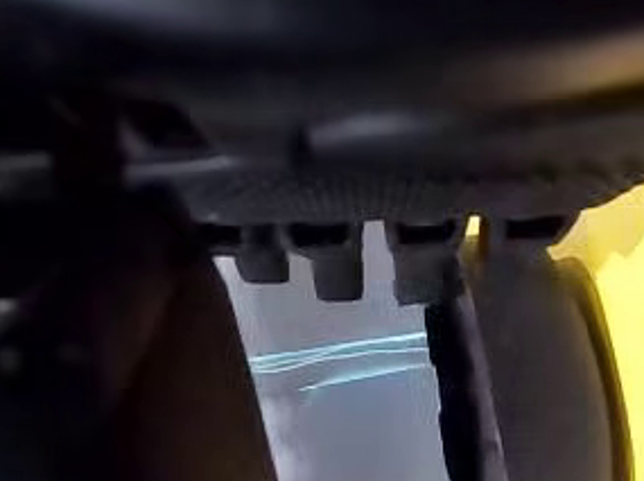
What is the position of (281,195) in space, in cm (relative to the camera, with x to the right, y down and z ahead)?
(-0.5, -0.5, 7.9)

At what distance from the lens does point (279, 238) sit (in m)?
0.11

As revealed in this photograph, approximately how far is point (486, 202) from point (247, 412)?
1.52 inches

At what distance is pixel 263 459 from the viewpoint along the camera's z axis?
7.7 centimetres

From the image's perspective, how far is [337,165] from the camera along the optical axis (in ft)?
0.24

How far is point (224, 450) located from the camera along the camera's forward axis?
0.07 metres

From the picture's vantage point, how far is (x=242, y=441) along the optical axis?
72mm

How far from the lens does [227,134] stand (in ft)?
0.22

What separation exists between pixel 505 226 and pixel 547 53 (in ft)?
0.17

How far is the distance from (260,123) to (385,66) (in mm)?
13

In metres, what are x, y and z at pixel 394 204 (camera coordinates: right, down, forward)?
(0.009, -0.004, 0.084)

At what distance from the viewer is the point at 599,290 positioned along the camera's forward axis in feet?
0.53

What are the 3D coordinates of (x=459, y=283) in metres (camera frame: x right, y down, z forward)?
(0.033, 0.011, 0.165)

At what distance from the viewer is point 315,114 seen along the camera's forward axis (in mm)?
65

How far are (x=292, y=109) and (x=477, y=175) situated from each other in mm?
24

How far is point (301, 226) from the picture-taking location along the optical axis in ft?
0.33

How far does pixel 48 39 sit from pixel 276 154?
0.02 meters
